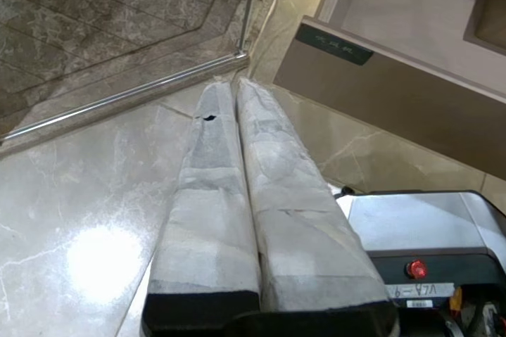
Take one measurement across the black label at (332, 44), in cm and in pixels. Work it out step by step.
Actual size ≈ 9.3 cm
Edge pixels: (297, 30), (368, 59)
Size in the image = √((368 − 297)² + (59 − 30)²) = 77 px
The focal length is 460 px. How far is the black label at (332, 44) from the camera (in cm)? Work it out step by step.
Depth = focal length × actual size ÷ size in the image = 460 × 9.3 ÷ 77 = 55.6 cm
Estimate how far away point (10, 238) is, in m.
0.89
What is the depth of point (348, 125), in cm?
98.7
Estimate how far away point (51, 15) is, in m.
0.99
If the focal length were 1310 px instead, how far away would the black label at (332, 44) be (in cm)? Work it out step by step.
Depth = focal length × actual size ÷ size in the image = 1310 × 9.3 ÷ 77 = 158.2 cm
